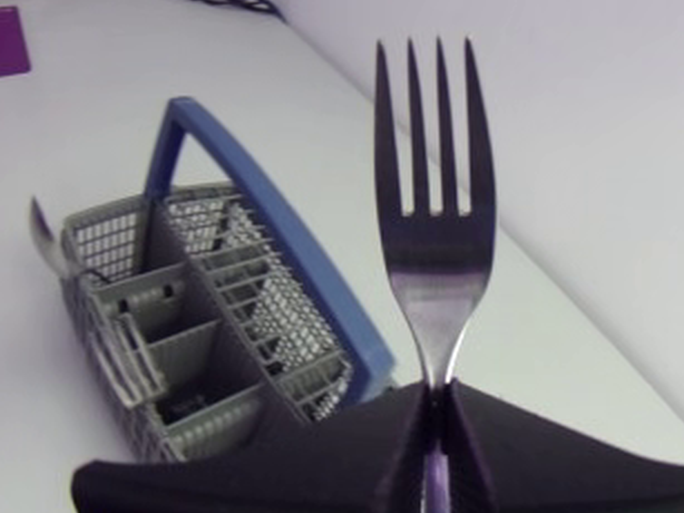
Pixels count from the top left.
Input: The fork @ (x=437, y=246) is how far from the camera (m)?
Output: 0.119 meters
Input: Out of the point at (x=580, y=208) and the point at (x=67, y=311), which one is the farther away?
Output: the point at (x=580, y=208)
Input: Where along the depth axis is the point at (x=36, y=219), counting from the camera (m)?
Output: 0.240 meters
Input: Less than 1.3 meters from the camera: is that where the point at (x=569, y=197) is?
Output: yes
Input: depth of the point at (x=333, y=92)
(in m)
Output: 0.853 meters
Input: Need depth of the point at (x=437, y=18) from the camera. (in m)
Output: 0.761 meters
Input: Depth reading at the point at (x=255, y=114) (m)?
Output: 0.708 meters
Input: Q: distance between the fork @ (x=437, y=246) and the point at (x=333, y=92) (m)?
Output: 0.788 meters
